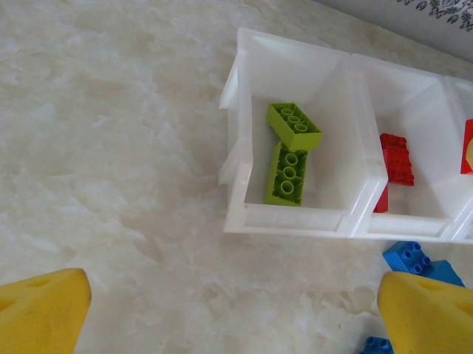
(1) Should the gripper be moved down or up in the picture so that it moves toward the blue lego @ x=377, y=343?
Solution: Down.
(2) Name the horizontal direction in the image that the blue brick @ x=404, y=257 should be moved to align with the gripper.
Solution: Left.
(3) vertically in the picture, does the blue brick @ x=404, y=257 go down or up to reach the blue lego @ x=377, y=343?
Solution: Down.
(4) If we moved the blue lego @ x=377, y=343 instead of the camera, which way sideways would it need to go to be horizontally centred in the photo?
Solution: Left.
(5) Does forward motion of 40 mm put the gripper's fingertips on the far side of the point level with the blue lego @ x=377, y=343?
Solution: No.
